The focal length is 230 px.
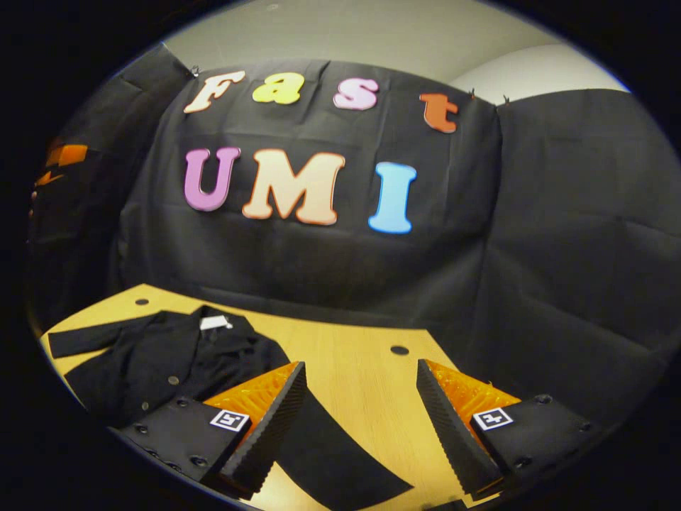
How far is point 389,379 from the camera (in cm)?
42.0

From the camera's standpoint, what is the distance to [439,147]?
822mm

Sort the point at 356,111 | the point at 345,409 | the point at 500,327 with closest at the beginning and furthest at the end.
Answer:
1. the point at 345,409
2. the point at 500,327
3. the point at 356,111

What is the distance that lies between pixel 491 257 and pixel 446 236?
21.9 centimetres

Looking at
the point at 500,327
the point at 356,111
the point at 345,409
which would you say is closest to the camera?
the point at 345,409

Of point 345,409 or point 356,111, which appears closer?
point 345,409

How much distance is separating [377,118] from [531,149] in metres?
0.668

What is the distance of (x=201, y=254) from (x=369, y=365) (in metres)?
0.802

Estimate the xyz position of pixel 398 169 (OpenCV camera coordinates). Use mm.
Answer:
(217, -385, 834)

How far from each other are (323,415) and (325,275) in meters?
0.624

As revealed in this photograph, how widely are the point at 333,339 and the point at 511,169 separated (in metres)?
1.017

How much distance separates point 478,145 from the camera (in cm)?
80.3

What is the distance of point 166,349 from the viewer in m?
0.365

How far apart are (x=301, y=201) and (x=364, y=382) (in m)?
0.707

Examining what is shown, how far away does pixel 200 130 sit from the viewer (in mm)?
782

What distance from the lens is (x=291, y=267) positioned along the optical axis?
87.7 centimetres

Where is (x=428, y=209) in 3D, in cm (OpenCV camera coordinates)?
(33.5, -21.1, 84.7)

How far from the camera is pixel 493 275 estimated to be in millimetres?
777

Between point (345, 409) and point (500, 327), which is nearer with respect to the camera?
point (345, 409)

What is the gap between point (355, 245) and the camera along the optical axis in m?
0.869

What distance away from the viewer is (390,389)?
1.259ft

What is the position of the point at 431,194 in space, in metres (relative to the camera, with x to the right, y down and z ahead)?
(0.352, -0.279, 0.844)

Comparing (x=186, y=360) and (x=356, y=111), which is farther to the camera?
(x=356, y=111)
